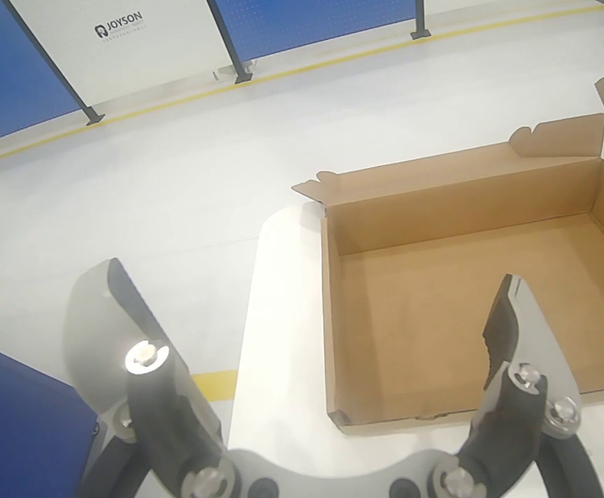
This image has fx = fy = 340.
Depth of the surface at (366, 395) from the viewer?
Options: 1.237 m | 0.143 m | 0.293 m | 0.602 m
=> 0.293 m
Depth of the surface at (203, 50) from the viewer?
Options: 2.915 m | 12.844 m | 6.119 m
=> 2.915 m
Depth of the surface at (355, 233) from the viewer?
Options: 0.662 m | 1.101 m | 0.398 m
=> 0.398 m
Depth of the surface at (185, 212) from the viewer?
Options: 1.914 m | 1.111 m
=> 1.914 m
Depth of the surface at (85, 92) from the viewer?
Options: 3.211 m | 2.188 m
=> 3.211 m
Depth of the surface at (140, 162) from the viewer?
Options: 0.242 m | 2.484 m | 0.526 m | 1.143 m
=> 2.484 m
